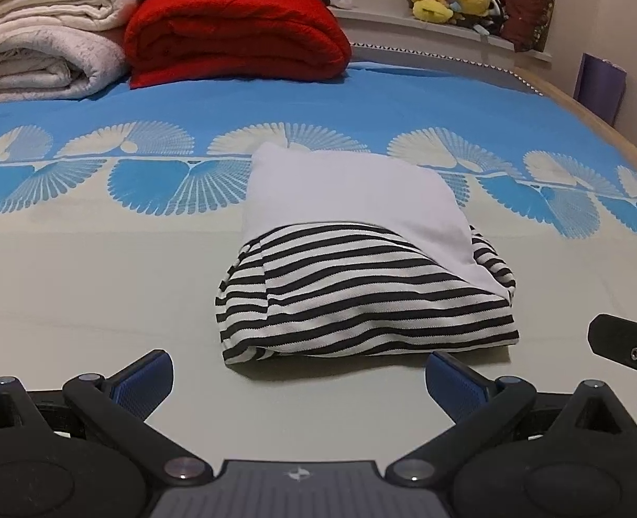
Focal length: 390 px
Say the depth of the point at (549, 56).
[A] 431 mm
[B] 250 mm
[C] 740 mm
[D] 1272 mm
D
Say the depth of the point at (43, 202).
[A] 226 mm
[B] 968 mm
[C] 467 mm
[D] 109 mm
C
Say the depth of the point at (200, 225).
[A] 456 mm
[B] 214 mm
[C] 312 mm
A
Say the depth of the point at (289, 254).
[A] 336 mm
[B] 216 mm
A
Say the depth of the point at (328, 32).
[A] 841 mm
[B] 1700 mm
A
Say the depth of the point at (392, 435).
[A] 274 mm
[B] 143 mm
A
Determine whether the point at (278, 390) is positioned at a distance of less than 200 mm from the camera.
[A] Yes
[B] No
B
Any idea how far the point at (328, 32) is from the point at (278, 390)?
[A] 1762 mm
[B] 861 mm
B
